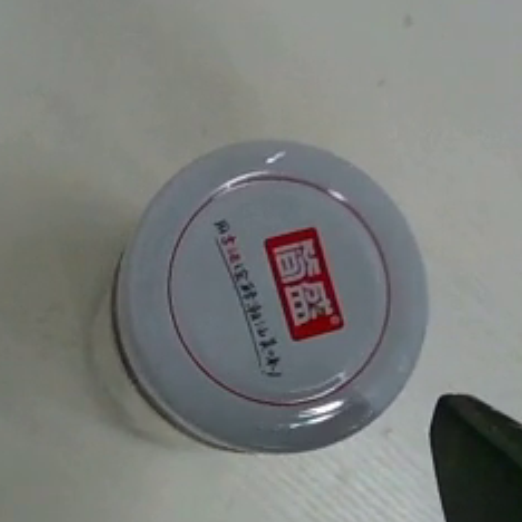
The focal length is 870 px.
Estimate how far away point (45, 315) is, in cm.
25.3
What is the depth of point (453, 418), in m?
0.14
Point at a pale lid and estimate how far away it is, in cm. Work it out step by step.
Pixel: (268, 295)
Opposite edges: (272, 143), (272, 451)
Size in pixels = 451 - 143 = 308 px
True size ≈ 6.0 cm
Distance = focal length * true size / size in pixels = 870 * 6.0 / 308 = 16.9 cm
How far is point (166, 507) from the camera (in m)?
0.25
